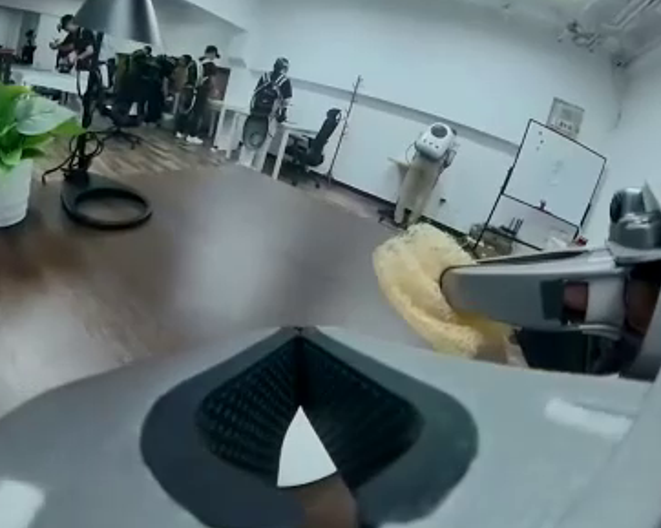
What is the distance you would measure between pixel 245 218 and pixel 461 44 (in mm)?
3924

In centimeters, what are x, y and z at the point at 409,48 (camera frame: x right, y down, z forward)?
(116.3, -277.8, 293.1)

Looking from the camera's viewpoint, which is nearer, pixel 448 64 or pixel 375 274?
pixel 375 274

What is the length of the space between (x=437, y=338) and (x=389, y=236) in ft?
1.756

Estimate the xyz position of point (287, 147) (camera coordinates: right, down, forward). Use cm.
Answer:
(-55.7, -154.5, 341.4)

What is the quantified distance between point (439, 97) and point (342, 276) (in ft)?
12.068

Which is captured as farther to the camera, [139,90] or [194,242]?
[139,90]

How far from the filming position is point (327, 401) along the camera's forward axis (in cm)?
9.9

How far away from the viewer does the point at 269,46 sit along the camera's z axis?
3.426 metres

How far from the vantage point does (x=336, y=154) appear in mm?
3845

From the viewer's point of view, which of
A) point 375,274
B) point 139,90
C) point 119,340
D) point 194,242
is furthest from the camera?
point 139,90

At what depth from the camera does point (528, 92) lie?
270.5cm

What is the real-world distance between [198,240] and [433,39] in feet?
13.240

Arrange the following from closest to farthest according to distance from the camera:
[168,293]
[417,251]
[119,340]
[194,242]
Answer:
1. [417,251]
2. [119,340]
3. [168,293]
4. [194,242]

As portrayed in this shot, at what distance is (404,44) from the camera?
2.927m

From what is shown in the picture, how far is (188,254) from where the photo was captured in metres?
0.358

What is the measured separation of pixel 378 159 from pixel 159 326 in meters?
3.862

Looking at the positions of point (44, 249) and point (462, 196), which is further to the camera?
point (462, 196)

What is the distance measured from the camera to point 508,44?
8.277 ft

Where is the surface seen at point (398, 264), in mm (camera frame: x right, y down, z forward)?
(44, 1, 181)

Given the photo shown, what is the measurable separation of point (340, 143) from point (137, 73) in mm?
2839

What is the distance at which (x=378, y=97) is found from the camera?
3339 mm

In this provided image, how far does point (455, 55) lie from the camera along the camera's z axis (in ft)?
9.169
